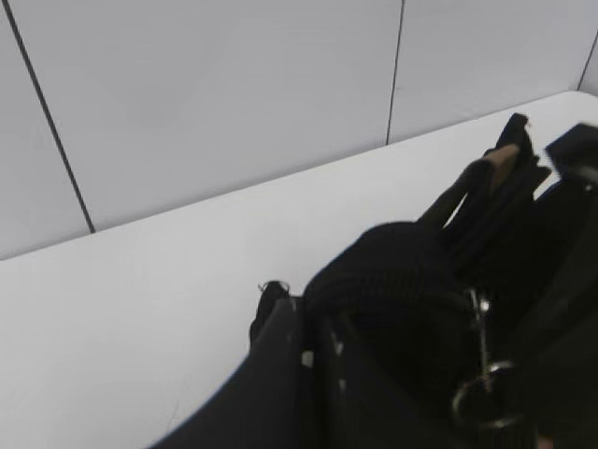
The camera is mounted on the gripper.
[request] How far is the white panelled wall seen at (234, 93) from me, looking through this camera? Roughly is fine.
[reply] 51 centimeters.
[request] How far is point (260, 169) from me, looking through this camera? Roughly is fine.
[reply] 59 centimeters.
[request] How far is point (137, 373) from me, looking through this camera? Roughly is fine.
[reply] 37 centimeters.
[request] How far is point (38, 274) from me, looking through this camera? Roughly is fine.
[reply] 47 centimeters.
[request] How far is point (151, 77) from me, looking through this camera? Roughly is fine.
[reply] 46 centimeters.
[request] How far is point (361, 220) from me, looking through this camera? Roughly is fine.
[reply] 52 centimeters.
